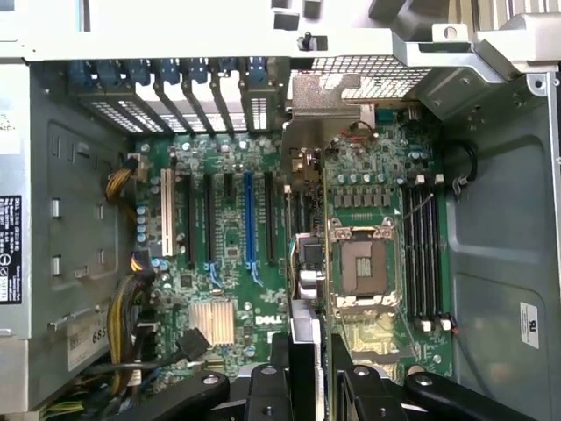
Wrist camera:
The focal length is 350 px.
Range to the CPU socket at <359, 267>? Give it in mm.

356

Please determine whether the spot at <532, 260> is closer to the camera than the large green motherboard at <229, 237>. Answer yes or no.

yes

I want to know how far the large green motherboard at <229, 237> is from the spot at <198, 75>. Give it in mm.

166

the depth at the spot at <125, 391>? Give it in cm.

29.5

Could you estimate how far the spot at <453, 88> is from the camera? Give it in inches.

10.6

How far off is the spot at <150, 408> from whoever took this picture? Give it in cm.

8.1

